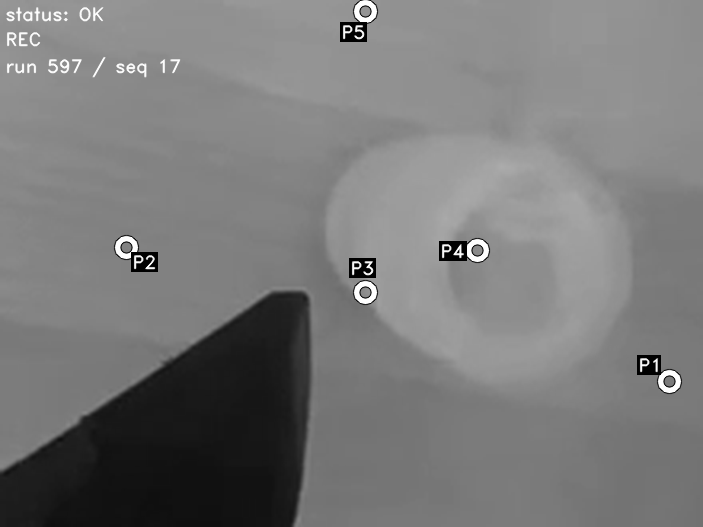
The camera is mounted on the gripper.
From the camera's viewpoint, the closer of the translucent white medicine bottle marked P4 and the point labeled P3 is the translucent white medicine bottle marked P4.
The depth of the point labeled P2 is 185 millimeters.
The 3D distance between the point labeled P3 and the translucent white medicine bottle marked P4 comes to 59 millimeters.
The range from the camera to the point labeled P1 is 207 millimeters.
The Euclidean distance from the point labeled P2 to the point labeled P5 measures 60 millimeters.
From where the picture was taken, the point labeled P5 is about 188 millimeters away.
